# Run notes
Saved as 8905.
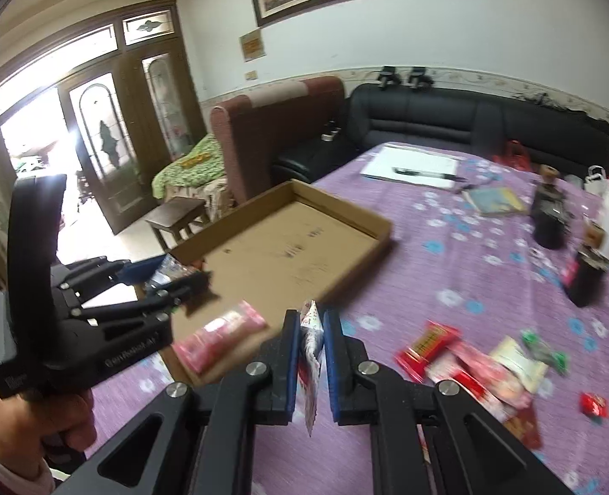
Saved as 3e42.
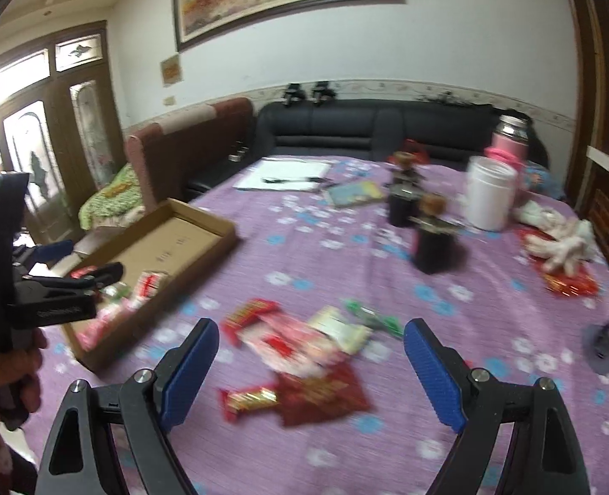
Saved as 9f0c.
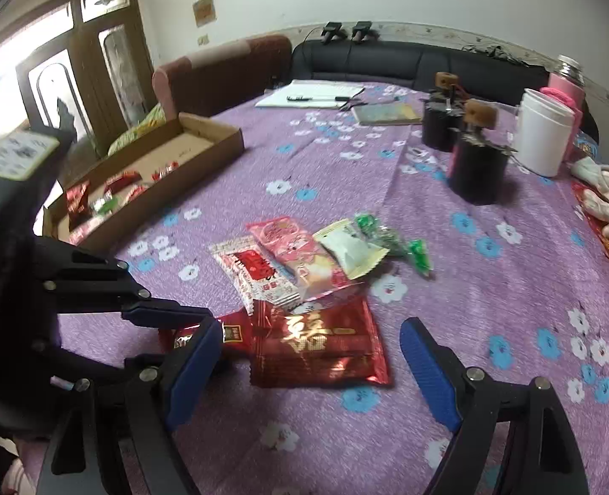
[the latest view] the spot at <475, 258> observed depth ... 170 millimeters
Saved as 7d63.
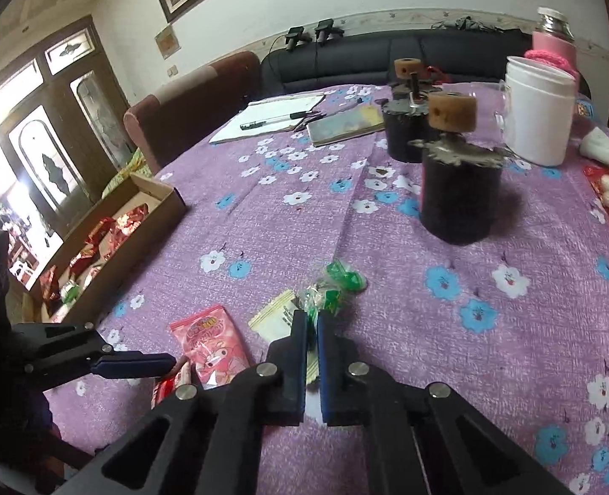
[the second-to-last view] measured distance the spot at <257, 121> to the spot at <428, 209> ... 343 millimeters
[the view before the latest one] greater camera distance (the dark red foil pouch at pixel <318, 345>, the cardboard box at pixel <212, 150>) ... The cardboard box
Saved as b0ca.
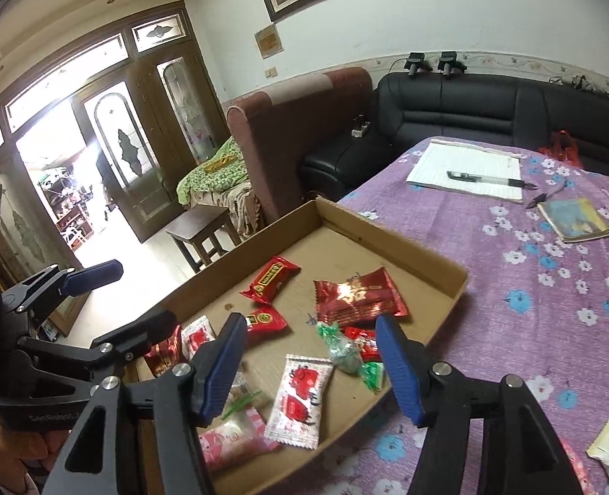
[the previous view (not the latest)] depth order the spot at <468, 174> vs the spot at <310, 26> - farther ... The spot at <310, 26>
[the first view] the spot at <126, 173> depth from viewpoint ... 2372 millimeters
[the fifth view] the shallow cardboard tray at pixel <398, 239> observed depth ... 230 millimeters
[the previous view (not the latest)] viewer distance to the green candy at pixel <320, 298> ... 140 millimeters
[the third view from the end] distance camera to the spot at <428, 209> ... 211 millimeters
